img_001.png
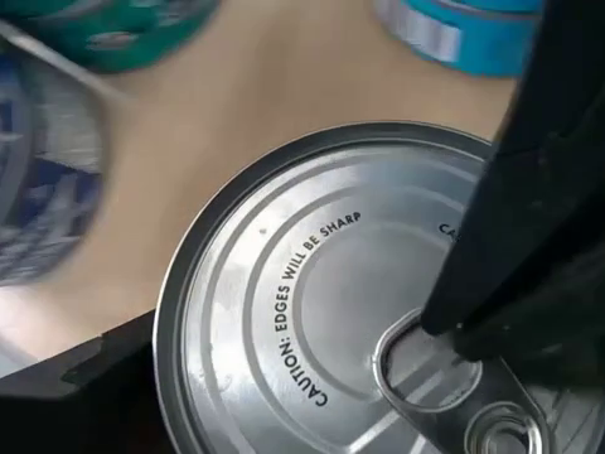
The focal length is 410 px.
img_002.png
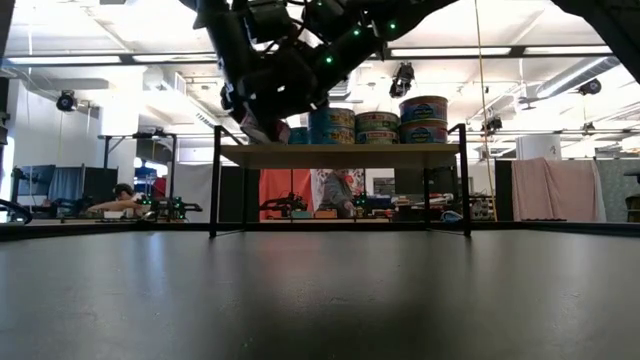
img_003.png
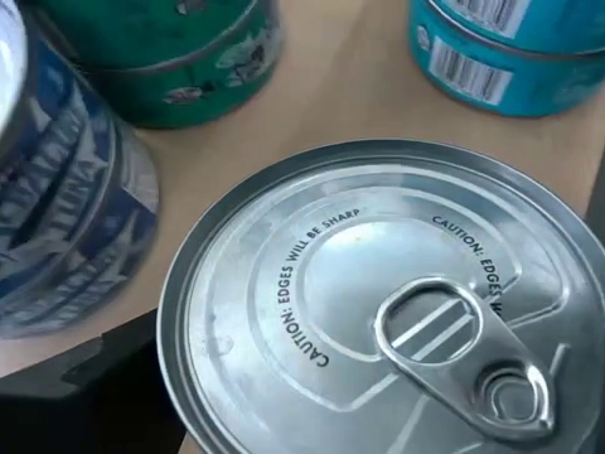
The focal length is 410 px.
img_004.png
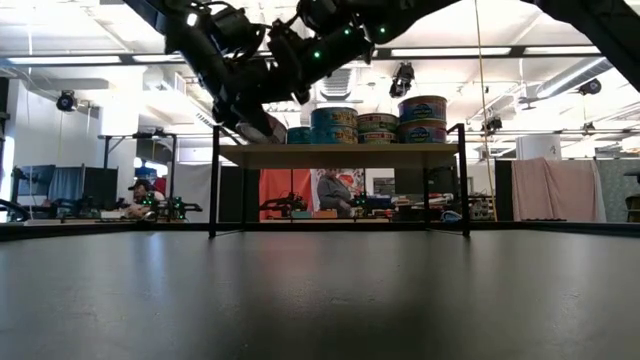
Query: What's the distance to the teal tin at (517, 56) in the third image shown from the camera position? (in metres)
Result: The range from the camera to the teal tin at (517, 56) in the third image shown is 0.122 metres.
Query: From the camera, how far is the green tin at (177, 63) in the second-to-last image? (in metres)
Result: From where the picture was taken, the green tin at (177, 63) in the second-to-last image is about 0.140 metres away.
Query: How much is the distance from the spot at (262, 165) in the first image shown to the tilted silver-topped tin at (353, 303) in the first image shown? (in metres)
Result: The tilted silver-topped tin at (353, 303) in the first image shown lies at a distance from the spot at (262, 165) in the first image shown of about 0.036 metres.
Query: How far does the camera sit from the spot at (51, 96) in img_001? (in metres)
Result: The distance between the lens and the spot at (51, 96) in img_001 is 0.141 metres.
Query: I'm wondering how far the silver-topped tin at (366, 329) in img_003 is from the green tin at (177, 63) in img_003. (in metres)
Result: The 3D distance between the green tin at (177, 63) in img_003 and the silver-topped tin at (366, 329) in img_003 comes to 0.111 metres.
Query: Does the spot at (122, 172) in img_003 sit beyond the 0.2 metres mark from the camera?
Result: nope
